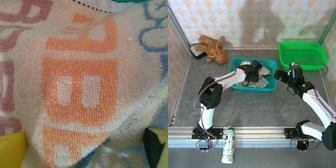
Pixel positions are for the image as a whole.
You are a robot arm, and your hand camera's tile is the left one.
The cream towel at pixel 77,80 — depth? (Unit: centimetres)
It's roughly 7.8 cm from the lens.
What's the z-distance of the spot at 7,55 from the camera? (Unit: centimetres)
The camera is 9.1 cm from the spot at 7,55.
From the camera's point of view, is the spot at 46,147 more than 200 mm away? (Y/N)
N
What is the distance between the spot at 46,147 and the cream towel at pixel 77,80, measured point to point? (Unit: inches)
They're about 1.8 in apart.
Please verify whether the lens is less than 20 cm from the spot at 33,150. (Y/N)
Y
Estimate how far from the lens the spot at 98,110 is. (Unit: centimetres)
The spot at 98,110 sits about 7.5 cm away.
